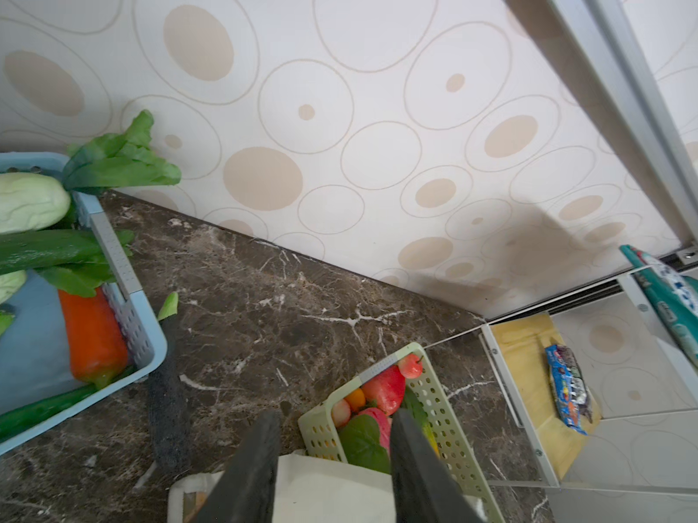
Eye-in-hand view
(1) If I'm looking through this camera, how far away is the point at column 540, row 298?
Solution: Close to 78.5cm.
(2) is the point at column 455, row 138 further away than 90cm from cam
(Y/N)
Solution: N
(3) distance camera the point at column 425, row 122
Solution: Somewhere near 34.6cm.
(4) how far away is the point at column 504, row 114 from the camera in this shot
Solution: I'd say 34.6cm.
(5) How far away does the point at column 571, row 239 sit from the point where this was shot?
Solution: Maybe 56.9cm.
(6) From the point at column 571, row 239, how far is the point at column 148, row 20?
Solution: Close to 68.8cm.
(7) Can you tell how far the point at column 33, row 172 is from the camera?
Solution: The depth is 24.9cm.
